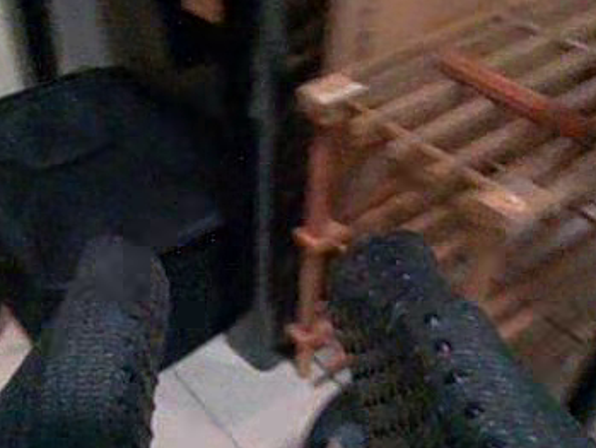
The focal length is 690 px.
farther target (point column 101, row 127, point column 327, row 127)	point column 101, row 127
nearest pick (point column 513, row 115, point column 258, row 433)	point column 513, row 115
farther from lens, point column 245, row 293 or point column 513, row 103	point column 245, row 293
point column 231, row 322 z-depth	97.2 cm
